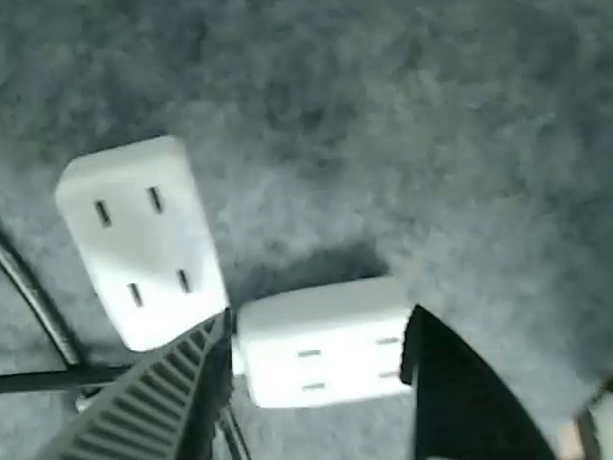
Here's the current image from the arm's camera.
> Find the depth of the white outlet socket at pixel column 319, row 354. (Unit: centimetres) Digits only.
16.1
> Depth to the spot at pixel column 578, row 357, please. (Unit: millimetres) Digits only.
198
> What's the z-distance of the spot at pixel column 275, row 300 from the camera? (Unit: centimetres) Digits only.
16.4
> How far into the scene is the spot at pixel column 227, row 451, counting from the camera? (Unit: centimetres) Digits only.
18.5
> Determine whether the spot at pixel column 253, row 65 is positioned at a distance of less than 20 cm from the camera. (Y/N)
Y.
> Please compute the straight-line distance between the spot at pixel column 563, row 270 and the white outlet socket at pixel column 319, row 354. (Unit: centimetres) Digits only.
8.6
